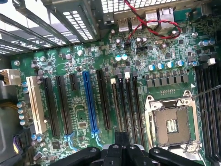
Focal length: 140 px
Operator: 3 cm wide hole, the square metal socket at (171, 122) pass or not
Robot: No
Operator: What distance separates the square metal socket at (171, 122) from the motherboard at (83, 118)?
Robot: 13.4 cm
